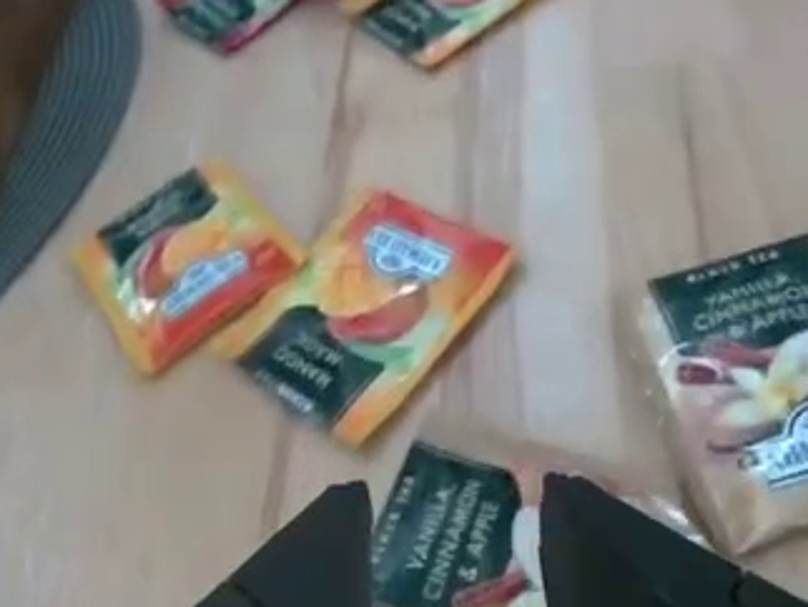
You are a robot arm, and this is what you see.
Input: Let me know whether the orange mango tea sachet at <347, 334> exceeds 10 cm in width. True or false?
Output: false
